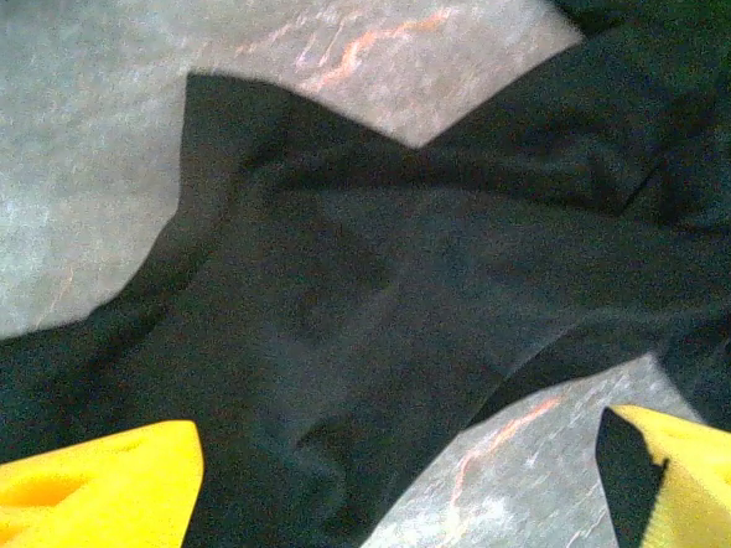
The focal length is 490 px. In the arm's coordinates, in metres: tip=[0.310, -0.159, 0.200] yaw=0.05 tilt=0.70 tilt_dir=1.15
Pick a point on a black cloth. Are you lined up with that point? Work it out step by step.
Black cloth: at (348, 294)
Where the gripper would land if lowered straight down: (287, 371)
Error right in the picture ≈ 0.028 m
Error up in the picture ≈ 0.038 m
Picture right, in the arm's axes = (cos(yaw), sin(yaw)) = (cos(0.05), sin(0.05)) = (0.999, 0.050)
Picture up, in the arm's axes = (-sin(yaw), cos(yaw)) = (-0.050, 0.999)
Move = error right × picture right + error up × picture up = 0.028 × (0.999, 0.050) + 0.038 × (-0.050, 0.999) = (0.026, 0.039) m
Goal = tip + move = (0.310, -0.159) + (0.026, 0.039) = (0.336, -0.120) m
Length of the move = √(0.026² + 0.039²) = 0.047 m
Lined up (within 0.02 m)? 0.047 ≥ 0.02, so no
